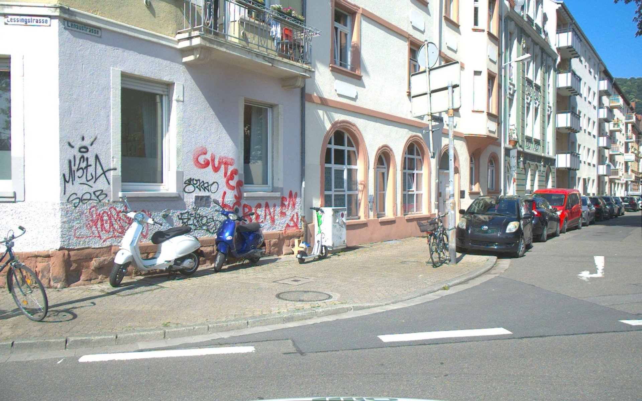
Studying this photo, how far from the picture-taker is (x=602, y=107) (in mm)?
55312

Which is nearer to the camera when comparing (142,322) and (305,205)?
(142,322)

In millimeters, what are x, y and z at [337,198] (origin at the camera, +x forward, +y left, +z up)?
(15571, -327, -35)

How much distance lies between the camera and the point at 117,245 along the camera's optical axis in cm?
933

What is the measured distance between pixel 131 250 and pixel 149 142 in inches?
107

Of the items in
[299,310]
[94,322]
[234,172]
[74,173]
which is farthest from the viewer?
[234,172]

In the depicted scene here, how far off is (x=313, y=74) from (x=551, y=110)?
1178 inches

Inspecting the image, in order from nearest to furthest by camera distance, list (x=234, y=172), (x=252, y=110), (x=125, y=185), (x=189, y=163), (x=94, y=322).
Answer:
(x=94, y=322) → (x=125, y=185) → (x=189, y=163) → (x=234, y=172) → (x=252, y=110)

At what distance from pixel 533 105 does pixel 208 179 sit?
2786 cm

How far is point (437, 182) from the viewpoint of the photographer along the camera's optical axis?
820 inches

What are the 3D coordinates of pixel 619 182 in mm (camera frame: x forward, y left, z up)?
(75411, -40988, 1924)

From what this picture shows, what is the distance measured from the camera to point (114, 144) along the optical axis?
9.23 metres

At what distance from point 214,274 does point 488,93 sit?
59.9 ft

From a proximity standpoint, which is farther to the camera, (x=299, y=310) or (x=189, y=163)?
(x=189, y=163)

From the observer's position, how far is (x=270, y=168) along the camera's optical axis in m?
13.0

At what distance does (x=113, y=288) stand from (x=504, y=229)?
9086 millimetres

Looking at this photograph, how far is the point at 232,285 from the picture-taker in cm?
899

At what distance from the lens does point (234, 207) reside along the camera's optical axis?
11678 millimetres

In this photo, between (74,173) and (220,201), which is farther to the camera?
(220,201)

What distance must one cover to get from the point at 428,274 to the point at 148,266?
5.21 metres

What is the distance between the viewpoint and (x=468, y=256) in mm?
13633

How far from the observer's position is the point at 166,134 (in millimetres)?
10475

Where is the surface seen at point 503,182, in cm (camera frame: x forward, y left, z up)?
(2794, -917, 74)
